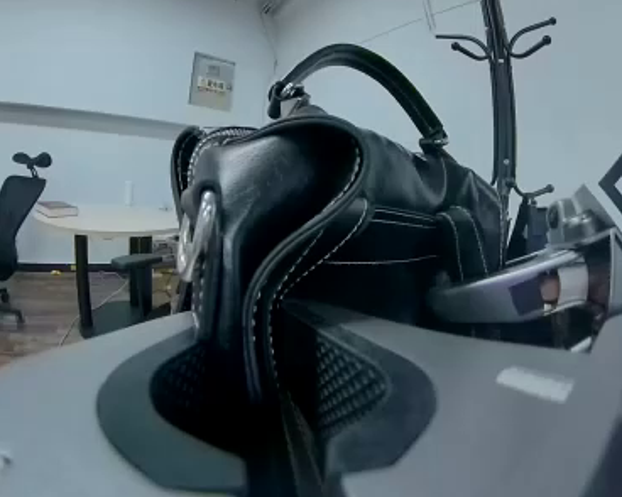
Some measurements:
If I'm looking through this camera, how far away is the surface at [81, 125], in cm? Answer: Approximately 140.2 cm.
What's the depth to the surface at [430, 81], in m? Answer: Approximately 1.274 m.
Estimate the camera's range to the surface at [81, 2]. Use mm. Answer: Approximately 906 mm.
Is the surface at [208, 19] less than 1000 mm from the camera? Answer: No.
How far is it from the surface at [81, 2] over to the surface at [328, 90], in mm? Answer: Approximately 2330 mm.
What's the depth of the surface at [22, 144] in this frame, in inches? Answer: Approximately 44.0 in.
